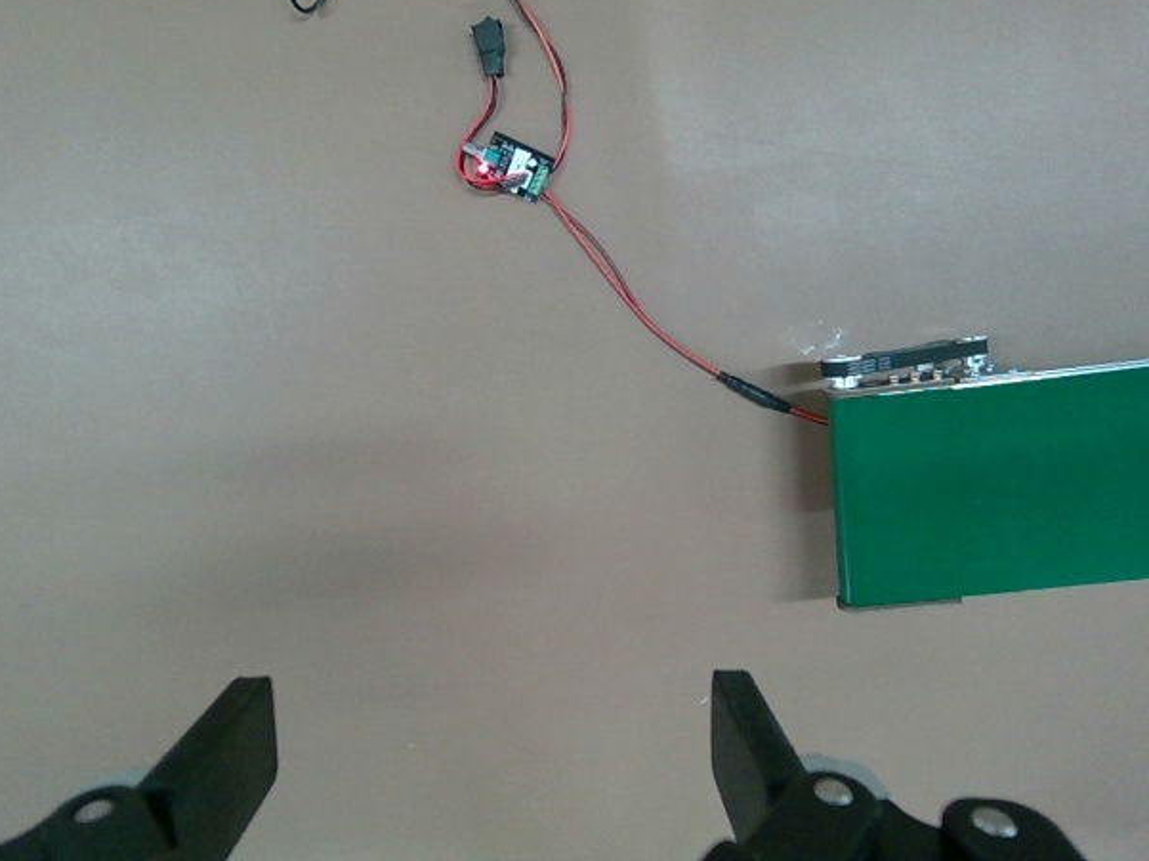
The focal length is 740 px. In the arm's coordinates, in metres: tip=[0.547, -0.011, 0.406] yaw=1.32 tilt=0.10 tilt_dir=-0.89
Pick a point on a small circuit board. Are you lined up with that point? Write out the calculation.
Small circuit board: at (510, 159)
Going straight down, the gripper lands at: (563, 400)
Offset right in the picture ~ -0.035 m
Offset up in the picture ~ 0.179 m
Picture right, in the arm's axes = (cos(yaw), sin(yaw)) = (cos(1.32), sin(1.32)) = (0.248, 0.969)
Picture up, in the arm's axes = (-sin(yaw), cos(yaw)) = (-0.969, 0.248)
Move = offset right * picture right + offset up * picture up = -0.035 * (0.248, 0.969) + 0.179 * (-0.969, 0.248) = (-0.182, 0.010) m
Target = tip + move = (0.547, -0.011) + (-0.182, 0.010) = (0.365, -0.001) m
Length of the move = sqrt((-0.182)**2 + 0.010**2) = 0.182 m
Lined up (within 0.02 m)? 0.182 >= 0.02, so no
